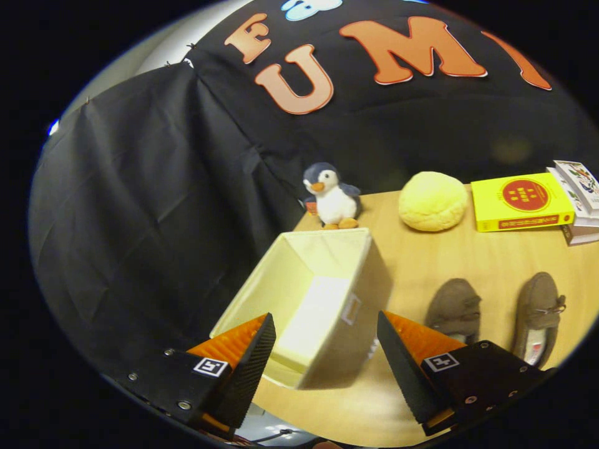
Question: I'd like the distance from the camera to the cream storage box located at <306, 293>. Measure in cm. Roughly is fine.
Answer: About 43 cm

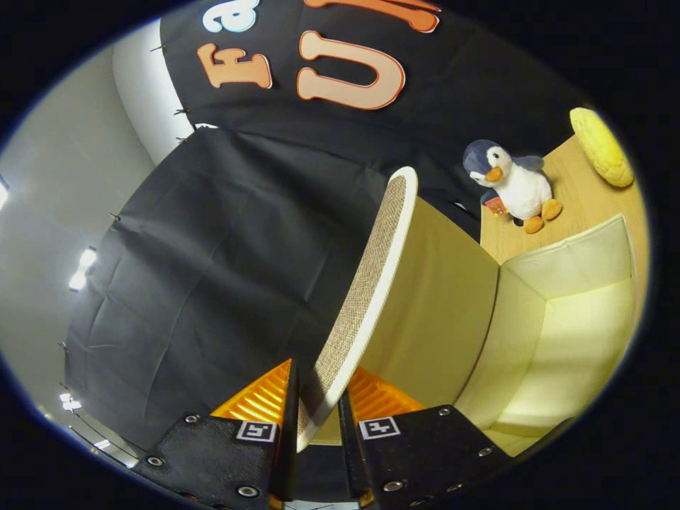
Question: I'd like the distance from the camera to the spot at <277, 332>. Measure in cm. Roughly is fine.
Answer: About 67 cm

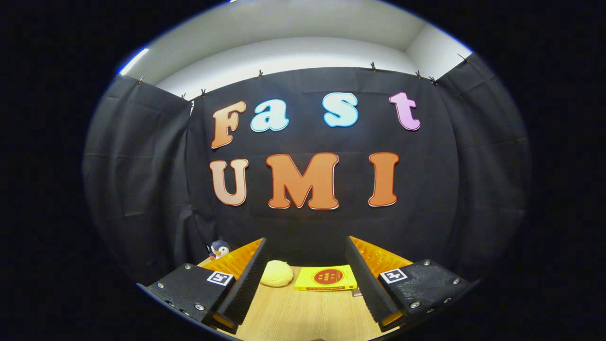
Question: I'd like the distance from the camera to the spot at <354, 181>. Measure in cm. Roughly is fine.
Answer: About 77 cm

